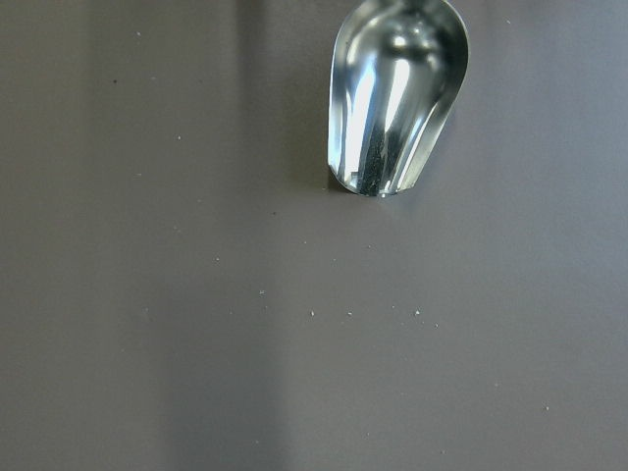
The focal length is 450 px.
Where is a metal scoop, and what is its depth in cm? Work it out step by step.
Pixel: (402, 49)
Edge pixels: (331, 93), (453, 100)
Span in pixels = √((453 − 331)² + (100 − 93)²) = 122 px
Physical span ≈ 9.1 cm
Distance from the camera = focal length × physical span ÷ span in pixels = 450 × 9.1 ÷ 122 = 33.6 cm
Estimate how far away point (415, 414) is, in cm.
34.7
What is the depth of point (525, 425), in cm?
34.6
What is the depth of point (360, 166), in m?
0.346
